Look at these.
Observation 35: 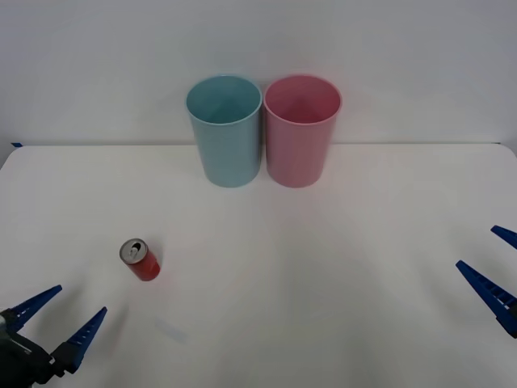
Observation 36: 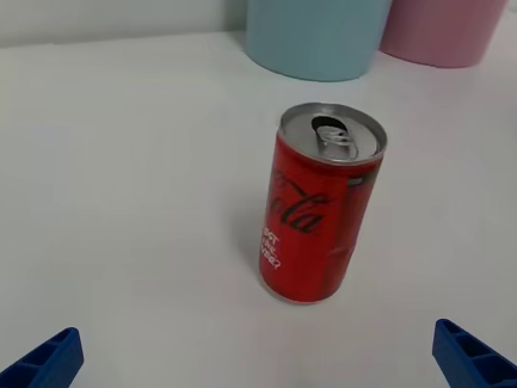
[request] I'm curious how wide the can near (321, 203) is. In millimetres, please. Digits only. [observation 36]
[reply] 50
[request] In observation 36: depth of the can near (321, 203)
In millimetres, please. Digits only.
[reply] 217
